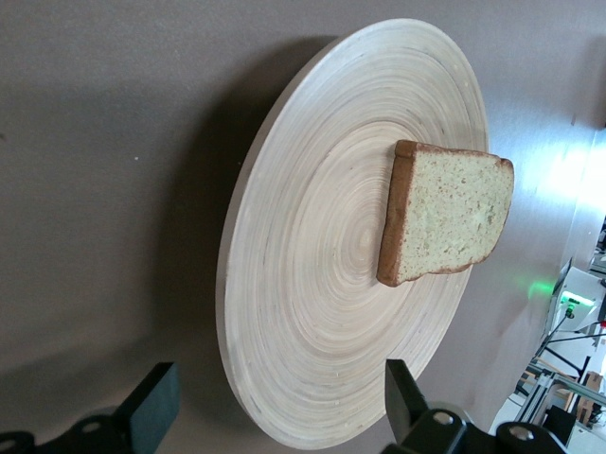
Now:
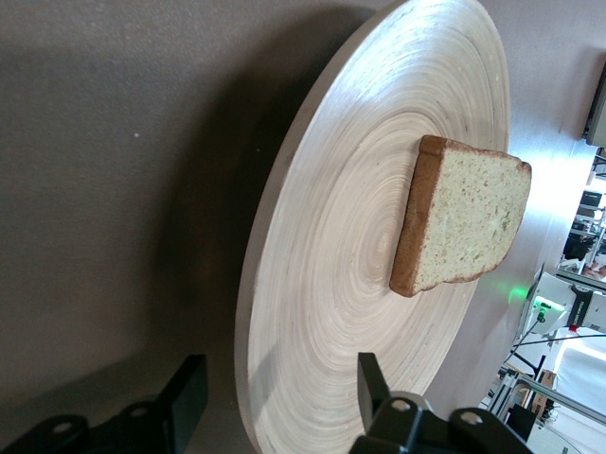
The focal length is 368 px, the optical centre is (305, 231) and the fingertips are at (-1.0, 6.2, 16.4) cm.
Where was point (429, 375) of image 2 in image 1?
[422, 361]
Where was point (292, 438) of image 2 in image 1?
[278, 404]
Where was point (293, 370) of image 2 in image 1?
[278, 346]
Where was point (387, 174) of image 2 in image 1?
[363, 176]
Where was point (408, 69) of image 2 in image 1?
[370, 85]
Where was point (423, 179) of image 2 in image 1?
[399, 179]
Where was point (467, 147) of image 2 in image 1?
[439, 148]
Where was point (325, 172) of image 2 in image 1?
[294, 178]
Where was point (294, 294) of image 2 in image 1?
[273, 282]
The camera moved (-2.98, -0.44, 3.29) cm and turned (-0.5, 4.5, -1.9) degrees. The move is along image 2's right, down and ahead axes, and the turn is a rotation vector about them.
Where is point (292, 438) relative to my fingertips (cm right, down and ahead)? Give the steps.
In image 1: (278, 404)
Lens distortion: small
With the camera's turn undone = (278, 404) rotated by (0.5, -4.5, 1.9) degrees = (243, 400)
Disparity in x = 243 - 292 = -49 px
Pixels from centre = 243 - 305 = -62 px
Depth = (focal length * move right - pixels from centre * move ahead) / disparity = (368 * (-2.98) - (-62) * 3.29) / (-49) = (-1096.64 - (-203.98)) / (-49) = -892.66 / (-49) = 18.2 cm
Right of the camera = (x - centre x) * depth / focal length = (292 - 305) * 18.2 / 368 = -0.6 cm
Down from the camera = (y - centre y) * depth / focal length = (438 - 231) * 18.2 / 368 = 10.2 cm
From the fingertips = (right, down, depth) - fingertips = (-0.6, 10.2, 18.2) - (-1.0, 6.2, 16.4) = (0.4, 4.0, 1.8) cm
Between the fingers? no
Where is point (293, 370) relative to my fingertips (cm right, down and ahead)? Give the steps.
In image 1: (278, 346)
Lens distortion: small
With the camera's turn undone = (278, 346) rotated by (0.5, -4.5, 1.9) degrees = (245, 342)
Disparity in x = 245 - 293 = -48 px
Pixels from centre = 245 - 305 = -60 px
Depth = (focal length * move right - pixels from centre * move ahead) / disparity = (368 * (-2.98) - (-60) * 3.29) / (-48) = (-1096.64 - (-197.4)) / (-48) = -899.24 / (-48) = 18.7 cm
Right of the camera = (x - centre x) * depth / focal length = (293 - 305) * 18.7 / 368 = -0.6 cm
Down from the camera = (y - centre y) * depth / focal length = (370 - 231) * 18.7 / 368 = 7.1 cm
From the fingertips = (right, down, depth) - fingertips = (-0.6, 7.1, 18.7) - (-1.0, 6.2, 16.4) = (0.4, 0.9, 2.3) cm
Between the fingers? no
